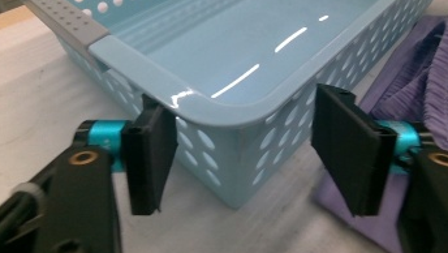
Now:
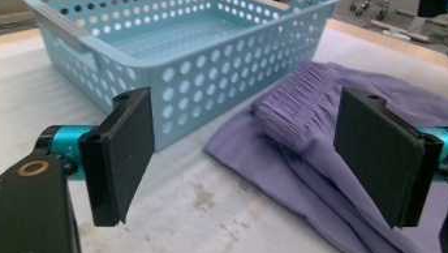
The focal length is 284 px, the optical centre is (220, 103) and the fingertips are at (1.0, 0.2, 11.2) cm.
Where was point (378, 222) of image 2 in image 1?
out of view
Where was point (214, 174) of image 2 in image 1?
[341, 247]
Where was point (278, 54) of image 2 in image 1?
[402, 16]
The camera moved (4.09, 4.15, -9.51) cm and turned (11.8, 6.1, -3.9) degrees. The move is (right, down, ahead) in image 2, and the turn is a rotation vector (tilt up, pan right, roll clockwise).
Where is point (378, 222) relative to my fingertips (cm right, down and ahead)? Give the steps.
Same point in image 1: out of view, so can't triangulate
Depth by eye: about 16.5 cm
Right of the camera = (x - centre x) * depth / focal length = (378 - 220) * 16.5 / 284 = 9.2 cm
Down from the camera = (y - centre y) * depth / focal length = (222 - 103) * 16.5 / 284 = 6.9 cm
Offset = (right, down, depth) - fingertips = (9.2, 6.9, 16.5) - (1.0, 0.2, 11.2) = (8.2, 6.7, 5.3) cm
Between the fingers? no
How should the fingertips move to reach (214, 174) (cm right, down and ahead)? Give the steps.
Same point in image 1: (341, 247)
Lens distortion: small
With the camera's turn undone = (341, 247) rotated by (-11.8, -6.1, 3.9) degrees = (308, 330)
Parallax in y = 330 - 174 = 156 px
Pixels from centre = 330 - 103 = 227 px
Depth = (focal length * move down - pixels from centre * move ahead) / parallax = (284 * 4.15 - 227 * (-9.51)) / 156 = (1178.6 - (-2158.77)) / 156 = 3337.37 / 156 = 21.4 cm
Right of the camera = (x - centre x) * depth / focal length = (214 - 220) * 21.4 / 284 = -0.5 cm
Down from the camera = (y - centre y) * depth / focal length = (174 - 103) * 21.4 / 284 = 5.3 cm
Offset = (right, down, depth) - fingertips = (-0.5, 5.3, 21.4) - (1.0, 0.2, 11.2) = (-1.5, 5.1, 10.2) cm
Between the fingers? no
